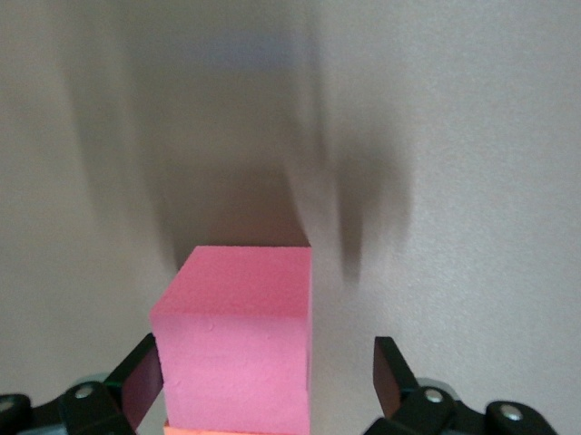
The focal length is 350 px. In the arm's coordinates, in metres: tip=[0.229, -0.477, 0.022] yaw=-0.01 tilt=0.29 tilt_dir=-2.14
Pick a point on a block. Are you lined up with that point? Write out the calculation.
Block: pixel (231, 319)
Going straight down, the gripper lands at: (271, 354)
Gap right in the image ≈ -0.007 m
Gap up in the image ≈ 0.038 m
Image right, in the arm's axes = (cos(yaw), sin(yaw)) = (cos(-0.01), sin(-0.01)) = (1.000, -0.010)
Image up, in the arm's axes = (-sin(yaw), cos(yaw)) = (0.010, 1.000)
Move = gap right × image right + gap up × image up = -0.007 × (1.000, -0.010) + 0.038 × (0.010, 1.000) = (-0.007, 0.038) m
Goal = tip + move = (0.229, -0.477) + (-0.007, 0.038) = (0.222, -0.439) m
Distance to move = √((-0.007)² + 0.038²) = 0.039 m
Lined up (within 0.02 m)? 0.039 ≥ 0.02, so no
